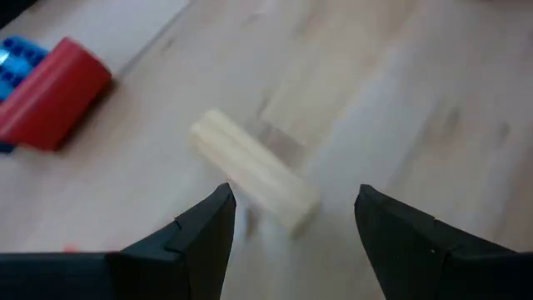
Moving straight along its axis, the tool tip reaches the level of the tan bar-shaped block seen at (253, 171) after 3.2 centimetres.
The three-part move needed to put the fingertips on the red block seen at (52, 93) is 12.1 centimetres to the left, 3.7 centimetres up and 4.1 centimetres forward.
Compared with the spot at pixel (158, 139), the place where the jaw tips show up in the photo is lower.
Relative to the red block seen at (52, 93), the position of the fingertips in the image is lower.
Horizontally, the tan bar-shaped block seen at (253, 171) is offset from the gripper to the left.
